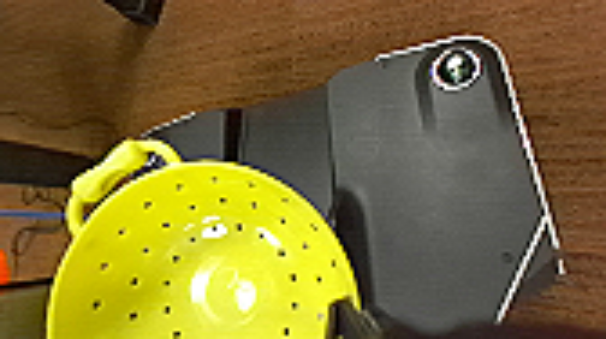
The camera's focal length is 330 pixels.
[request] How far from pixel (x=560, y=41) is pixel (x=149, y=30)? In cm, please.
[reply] 105.9
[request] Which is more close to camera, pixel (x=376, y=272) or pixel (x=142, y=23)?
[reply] pixel (x=376, y=272)
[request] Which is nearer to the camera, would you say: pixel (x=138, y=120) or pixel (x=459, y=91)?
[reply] pixel (x=459, y=91)
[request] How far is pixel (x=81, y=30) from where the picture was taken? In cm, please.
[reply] 112.8
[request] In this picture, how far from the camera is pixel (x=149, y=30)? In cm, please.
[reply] 102.8
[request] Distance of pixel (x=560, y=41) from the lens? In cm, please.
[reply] 55.0
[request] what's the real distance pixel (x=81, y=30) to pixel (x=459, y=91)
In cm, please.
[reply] 126.5
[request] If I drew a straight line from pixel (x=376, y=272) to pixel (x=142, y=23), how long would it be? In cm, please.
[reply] 106.5
